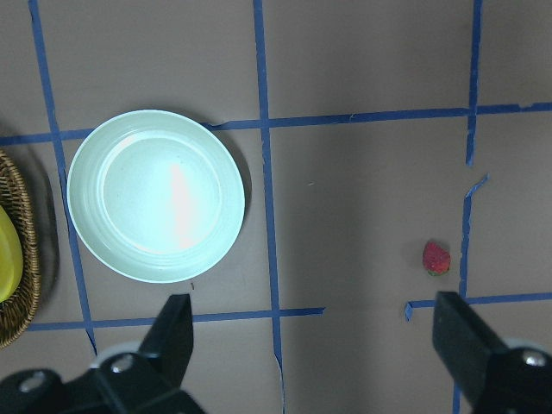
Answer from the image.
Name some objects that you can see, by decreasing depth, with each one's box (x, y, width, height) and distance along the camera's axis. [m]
- brown wicker basket: [0, 149, 41, 199], 0.479 m
- red strawberry: [423, 242, 28, 34], 0.475 m
- pale green plate: [67, 110, 178, 173], 0.471 m
- yellow fruit: [0, 206, 22, 96], 0.446 m

